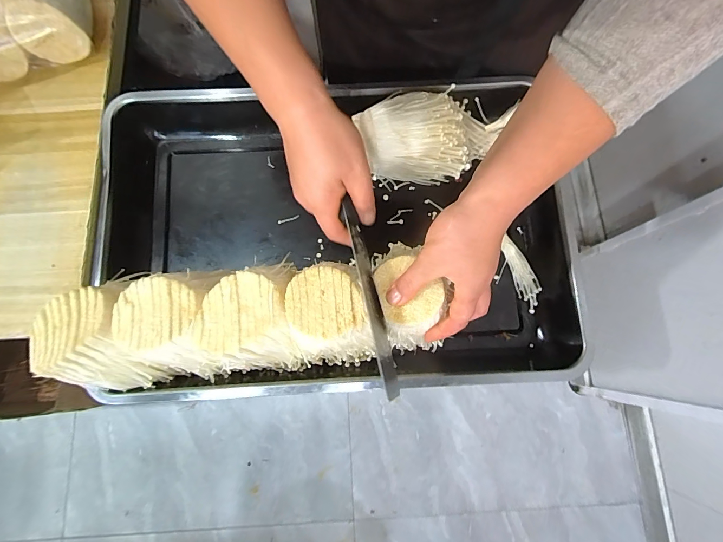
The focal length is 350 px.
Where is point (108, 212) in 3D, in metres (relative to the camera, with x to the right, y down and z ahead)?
(-0.317, -0.074, 0.446)

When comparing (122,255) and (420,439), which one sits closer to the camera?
(122,255)

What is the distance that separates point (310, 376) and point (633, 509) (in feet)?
3.654

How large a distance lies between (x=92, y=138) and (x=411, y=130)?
40.7 centimetres

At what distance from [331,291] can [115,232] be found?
11.97 inches

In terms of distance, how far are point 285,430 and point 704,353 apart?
0.976m

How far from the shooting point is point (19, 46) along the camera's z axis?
43.2cm

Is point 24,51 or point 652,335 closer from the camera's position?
point 24,51

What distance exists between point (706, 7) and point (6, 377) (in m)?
1.562

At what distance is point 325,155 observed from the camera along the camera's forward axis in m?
0.316

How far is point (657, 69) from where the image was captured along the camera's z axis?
233 mm

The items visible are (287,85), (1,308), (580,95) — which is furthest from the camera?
(1,308)

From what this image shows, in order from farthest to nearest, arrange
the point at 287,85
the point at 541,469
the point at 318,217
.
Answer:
the point at 541,469 > the point at 318,217 > the point at 287,85

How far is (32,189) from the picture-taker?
1.443 ft

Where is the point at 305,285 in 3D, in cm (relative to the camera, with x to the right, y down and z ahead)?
(-5.7, 1.4, 35.6)

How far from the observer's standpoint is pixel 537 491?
0.995 meters

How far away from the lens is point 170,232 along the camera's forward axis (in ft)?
1.636

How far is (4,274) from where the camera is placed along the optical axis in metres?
0.417

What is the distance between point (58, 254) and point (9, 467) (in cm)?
105.3

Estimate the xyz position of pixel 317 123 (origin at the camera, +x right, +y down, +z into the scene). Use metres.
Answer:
(-0.038, -0.129, 0.309)

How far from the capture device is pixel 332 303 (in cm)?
35.1

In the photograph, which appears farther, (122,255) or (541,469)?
(541,469)

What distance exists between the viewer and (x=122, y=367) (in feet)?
1.238
